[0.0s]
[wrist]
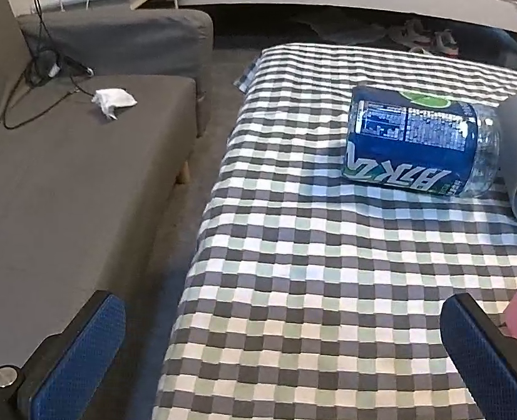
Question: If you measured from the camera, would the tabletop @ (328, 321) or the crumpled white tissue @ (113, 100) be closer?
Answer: The tabletop

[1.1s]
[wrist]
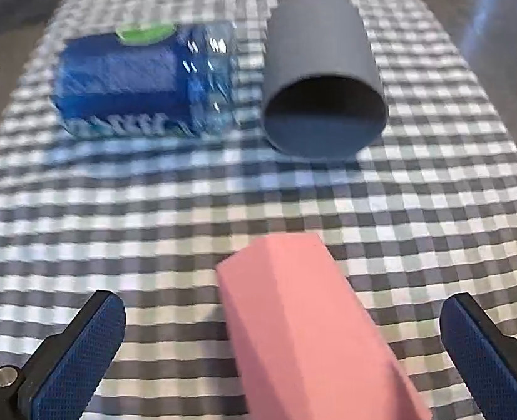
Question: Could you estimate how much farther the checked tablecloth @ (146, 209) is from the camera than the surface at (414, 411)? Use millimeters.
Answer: 107 millimeters

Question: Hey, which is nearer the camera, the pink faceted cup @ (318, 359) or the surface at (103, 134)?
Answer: The pink faceted cup @ (318, 359)

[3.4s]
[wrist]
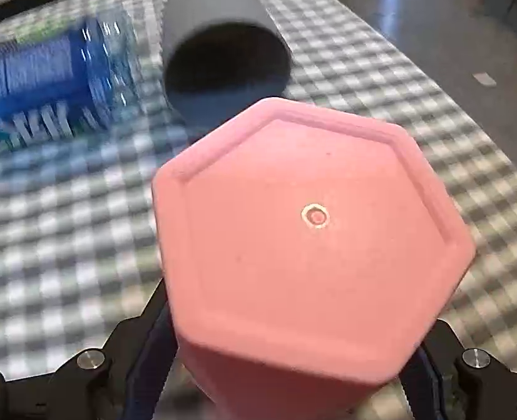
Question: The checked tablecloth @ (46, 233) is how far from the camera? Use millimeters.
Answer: 177 millimeters

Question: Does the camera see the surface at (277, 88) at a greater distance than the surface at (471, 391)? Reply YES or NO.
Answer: YES

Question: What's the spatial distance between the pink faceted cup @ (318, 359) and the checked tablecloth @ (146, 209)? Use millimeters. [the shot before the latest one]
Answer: 137 millimeters

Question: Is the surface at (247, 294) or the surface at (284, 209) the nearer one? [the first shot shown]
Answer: The surface at (247, 294)

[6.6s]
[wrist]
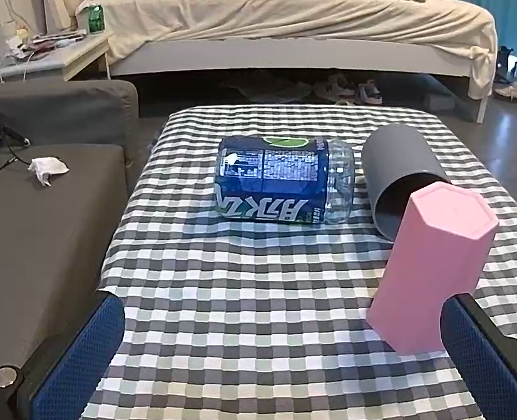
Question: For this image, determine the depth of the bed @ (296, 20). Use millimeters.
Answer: 1479 millimeters

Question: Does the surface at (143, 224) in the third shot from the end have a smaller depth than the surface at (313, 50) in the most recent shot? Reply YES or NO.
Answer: YES

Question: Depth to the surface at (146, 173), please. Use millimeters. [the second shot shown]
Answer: 229 millimeters

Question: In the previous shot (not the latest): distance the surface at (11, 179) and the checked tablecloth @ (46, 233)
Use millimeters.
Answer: 55 millimeters

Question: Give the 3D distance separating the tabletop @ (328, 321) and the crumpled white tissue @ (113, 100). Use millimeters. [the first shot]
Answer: 677 millimeters

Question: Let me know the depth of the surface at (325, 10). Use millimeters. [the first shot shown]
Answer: 1853 millimeters

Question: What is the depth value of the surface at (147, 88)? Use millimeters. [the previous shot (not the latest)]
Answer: 245 millimeters

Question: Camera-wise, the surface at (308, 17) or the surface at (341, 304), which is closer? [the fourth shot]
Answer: The surface at (341, 304)

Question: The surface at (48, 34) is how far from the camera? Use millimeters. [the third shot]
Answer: 177 millimeters

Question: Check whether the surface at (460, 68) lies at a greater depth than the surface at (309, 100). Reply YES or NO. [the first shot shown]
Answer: YES

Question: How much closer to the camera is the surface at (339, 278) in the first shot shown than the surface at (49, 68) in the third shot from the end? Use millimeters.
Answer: 65 millimeters

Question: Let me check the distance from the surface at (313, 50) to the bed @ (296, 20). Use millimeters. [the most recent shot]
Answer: 148 millimeters

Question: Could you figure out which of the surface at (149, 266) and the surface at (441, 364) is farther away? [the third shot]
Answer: The surface at (149, 266)

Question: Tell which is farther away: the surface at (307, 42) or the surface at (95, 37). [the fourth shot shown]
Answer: The surface at (307, 42)

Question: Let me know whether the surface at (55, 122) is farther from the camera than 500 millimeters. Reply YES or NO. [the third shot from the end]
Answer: NO

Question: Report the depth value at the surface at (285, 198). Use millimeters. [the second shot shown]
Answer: 219 millimeters

